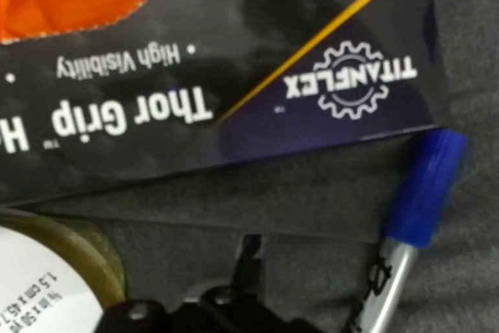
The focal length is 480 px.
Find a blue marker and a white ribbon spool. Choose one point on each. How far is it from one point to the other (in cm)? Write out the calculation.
Blue marker: pixel (425, 189), depth: about 18.2 cm
White ribbon spool: pixel (25, 290), depth: about 16.8 cm
Gap across the image: about 14.9 cm
Depth gap = 18.2 - 16.8 = 1.4 cm
Straight-line distance = sqrt(gap across the image^2 + depth gap^2) = sqrt(14.9^2 + 1.4^2) = 15.0 cm
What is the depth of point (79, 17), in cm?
12.2
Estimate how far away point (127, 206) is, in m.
0.186
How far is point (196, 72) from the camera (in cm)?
12.7
